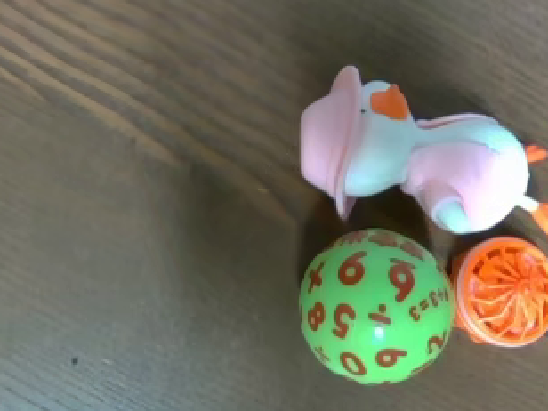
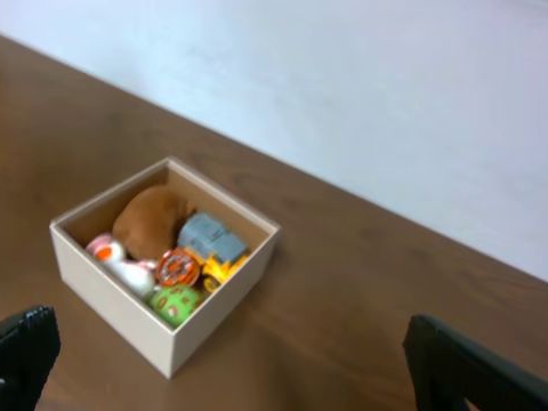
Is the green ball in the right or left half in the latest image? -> Left
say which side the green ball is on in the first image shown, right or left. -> Right
